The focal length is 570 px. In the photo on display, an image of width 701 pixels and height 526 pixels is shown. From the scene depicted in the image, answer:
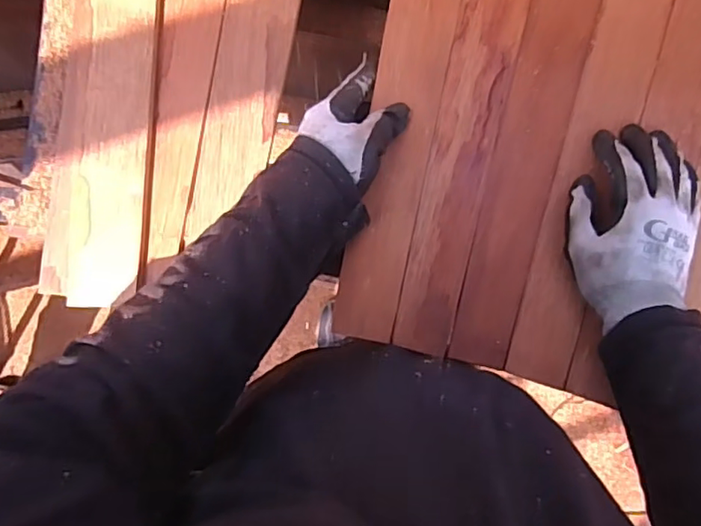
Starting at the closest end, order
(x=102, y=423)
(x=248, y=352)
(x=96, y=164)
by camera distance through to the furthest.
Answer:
(x=102, y=423), (x=248, y=352), (x=96, y=164)

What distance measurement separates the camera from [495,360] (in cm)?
46.3

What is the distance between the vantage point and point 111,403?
1.078 ft

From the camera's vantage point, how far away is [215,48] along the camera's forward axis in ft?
1.58

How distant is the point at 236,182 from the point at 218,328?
157 mm

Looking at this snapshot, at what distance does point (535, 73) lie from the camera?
481mm

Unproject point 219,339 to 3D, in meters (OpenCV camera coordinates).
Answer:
(-0.080, 0.046, 0.362)

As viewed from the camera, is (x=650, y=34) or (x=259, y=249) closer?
(x=259, y=249)

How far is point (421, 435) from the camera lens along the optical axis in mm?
310

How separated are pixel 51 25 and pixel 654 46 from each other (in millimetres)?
540

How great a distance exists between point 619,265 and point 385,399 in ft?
0.67

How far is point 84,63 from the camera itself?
46.8cm

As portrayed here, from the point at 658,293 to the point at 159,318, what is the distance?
35.1cm

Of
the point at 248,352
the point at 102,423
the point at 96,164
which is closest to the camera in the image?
the point at 102,423

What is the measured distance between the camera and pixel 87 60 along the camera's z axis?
46.7 cm

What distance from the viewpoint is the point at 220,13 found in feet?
1.59

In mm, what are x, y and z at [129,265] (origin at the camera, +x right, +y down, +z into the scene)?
(-171, 1, 458)

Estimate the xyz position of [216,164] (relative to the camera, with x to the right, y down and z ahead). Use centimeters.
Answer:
(-11.0, -8.3, 47.6)

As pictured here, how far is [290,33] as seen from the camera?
0.48 metres

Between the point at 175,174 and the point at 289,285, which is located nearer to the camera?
the point at 289,285

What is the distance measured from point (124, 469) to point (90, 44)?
1.101 ft

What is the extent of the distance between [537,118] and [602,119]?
0.06 metres

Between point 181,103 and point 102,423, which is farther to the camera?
point 181,103
